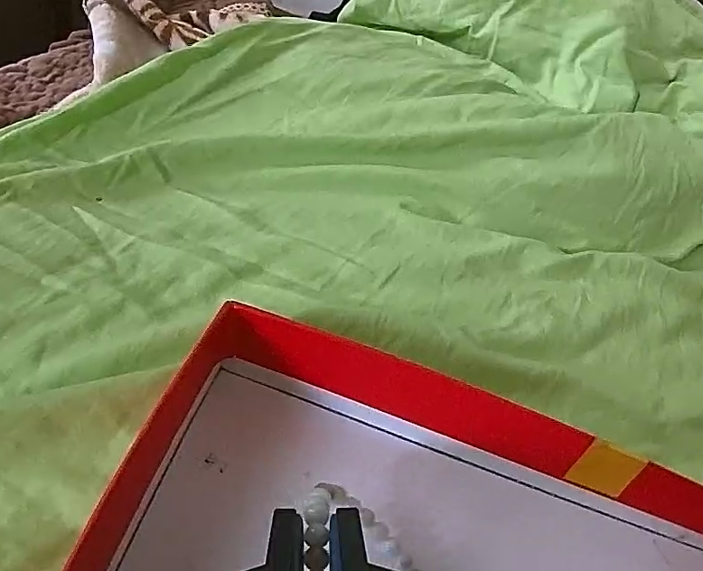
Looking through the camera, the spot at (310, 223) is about 27.0 centimetres away.
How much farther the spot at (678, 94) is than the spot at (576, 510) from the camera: 23.3 centimetres.
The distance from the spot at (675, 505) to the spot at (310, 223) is 20.4 centimetres.
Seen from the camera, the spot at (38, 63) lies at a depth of 39.1 centimetres.
